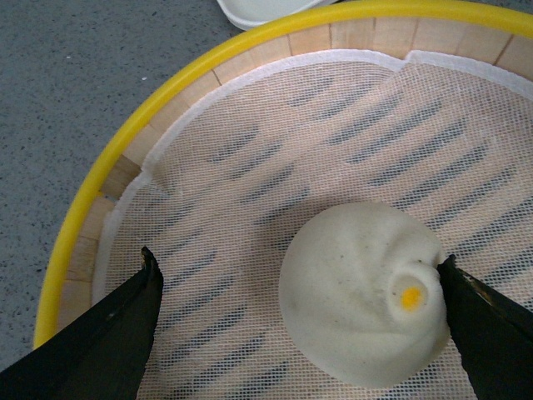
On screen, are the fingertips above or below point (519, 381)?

above

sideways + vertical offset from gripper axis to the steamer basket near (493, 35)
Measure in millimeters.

right: 73, up: 63

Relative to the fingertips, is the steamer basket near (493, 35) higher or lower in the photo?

higher

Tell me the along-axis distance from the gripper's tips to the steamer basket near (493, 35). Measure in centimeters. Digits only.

5.5

